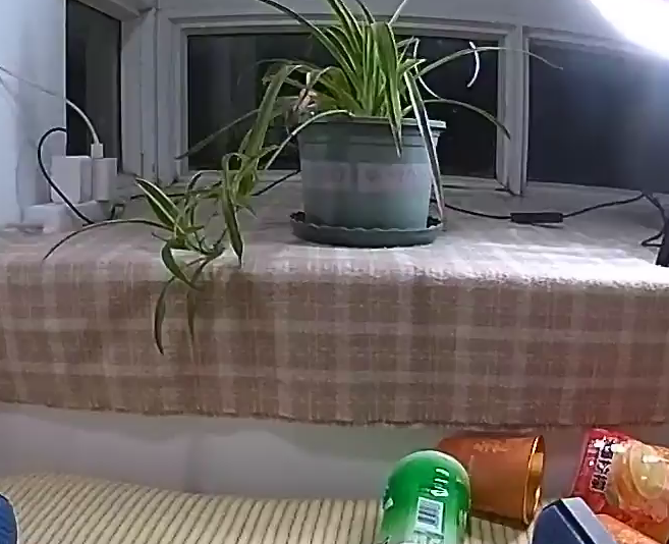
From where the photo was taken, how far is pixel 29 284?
1.588 ft

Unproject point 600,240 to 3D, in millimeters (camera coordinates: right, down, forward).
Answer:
(294, -38, 650)

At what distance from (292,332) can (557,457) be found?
25.8 cm

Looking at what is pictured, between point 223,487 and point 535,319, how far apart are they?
30.4 centimetres

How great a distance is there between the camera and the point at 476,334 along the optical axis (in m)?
0.491

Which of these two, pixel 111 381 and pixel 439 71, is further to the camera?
pixel 439 71

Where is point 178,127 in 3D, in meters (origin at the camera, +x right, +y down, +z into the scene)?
(-0.299, -0.286, 1.183)

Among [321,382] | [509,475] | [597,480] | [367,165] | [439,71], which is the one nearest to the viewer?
[597,480]

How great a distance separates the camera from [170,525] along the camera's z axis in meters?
0.450

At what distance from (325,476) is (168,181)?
2.670ft

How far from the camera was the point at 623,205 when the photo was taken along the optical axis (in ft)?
3.662

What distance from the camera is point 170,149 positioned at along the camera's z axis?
1176mm

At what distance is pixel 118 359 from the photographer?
0.496 metres

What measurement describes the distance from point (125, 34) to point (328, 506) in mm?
973

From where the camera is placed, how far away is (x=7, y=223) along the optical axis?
606mm

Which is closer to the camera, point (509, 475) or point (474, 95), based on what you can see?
point (509, 475)

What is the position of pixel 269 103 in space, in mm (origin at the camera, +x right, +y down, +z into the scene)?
(-48, -130, 471)

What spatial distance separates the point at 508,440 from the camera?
47.3cm

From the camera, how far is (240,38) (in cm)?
118.6

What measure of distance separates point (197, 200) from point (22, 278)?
0.556 feet

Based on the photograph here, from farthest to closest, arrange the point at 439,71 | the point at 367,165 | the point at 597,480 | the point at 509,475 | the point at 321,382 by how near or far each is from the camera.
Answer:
the point at 439,71, the point at 367,165, the point at 321,382, the point at 509,475, the point at 597,480

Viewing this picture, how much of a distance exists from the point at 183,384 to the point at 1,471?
22.2 cm
